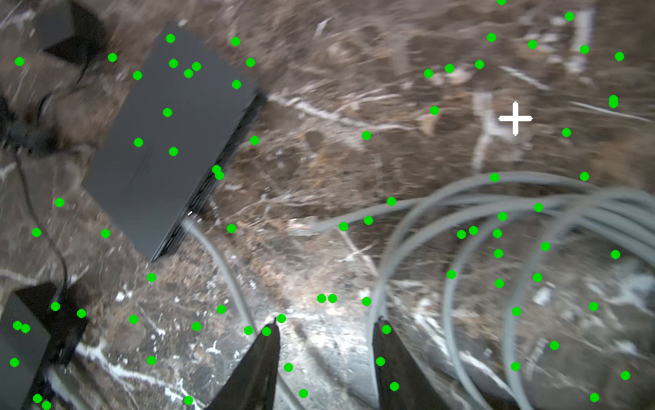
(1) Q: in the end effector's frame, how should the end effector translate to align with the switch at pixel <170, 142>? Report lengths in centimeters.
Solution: 12.3 left; 4.6 up
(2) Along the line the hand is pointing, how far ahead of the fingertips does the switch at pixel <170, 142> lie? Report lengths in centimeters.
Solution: 12.4
